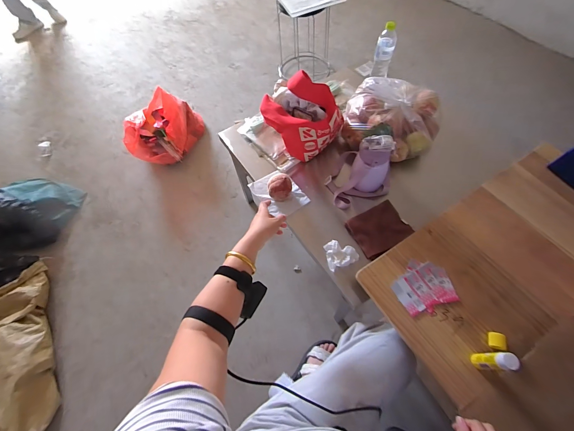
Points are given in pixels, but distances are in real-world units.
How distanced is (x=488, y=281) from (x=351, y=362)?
38.1 cm

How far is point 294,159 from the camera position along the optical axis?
0.937 metres

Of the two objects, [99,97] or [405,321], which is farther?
[99,97]

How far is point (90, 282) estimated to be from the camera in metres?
1.263

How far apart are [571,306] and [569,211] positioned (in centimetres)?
23.7

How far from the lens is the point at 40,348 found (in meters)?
1.084

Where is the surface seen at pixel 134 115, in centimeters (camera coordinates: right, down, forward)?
(-83.2, -54.9, 149.3)

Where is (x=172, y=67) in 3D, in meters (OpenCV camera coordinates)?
(-0.811, -1.050, 1.938)

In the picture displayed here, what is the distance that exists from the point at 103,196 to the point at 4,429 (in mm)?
1023

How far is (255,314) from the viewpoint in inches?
43.89

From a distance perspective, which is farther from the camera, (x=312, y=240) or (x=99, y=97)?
(x=99, y=97)

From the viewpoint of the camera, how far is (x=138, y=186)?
4.940 feet

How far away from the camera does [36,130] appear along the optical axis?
1.744 metres

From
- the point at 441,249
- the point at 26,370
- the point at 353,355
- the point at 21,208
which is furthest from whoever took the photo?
the point at 21,208

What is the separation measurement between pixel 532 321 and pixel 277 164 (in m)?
0.779

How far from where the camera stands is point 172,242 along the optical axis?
1369mm

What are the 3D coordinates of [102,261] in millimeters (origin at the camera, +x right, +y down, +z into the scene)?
(-883, 220, 1307)

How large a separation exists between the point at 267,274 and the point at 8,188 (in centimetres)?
137.9

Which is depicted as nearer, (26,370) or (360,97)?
(360,97)

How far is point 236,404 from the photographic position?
3.148 ft

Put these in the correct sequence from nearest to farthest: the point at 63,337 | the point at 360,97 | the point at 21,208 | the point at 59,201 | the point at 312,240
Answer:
the point at 312,240 → the point at 360,97 → the point at 63,337 → the point at 21,208 → the point at 59,201

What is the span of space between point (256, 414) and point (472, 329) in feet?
1.636

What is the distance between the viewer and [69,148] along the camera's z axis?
1658 mm
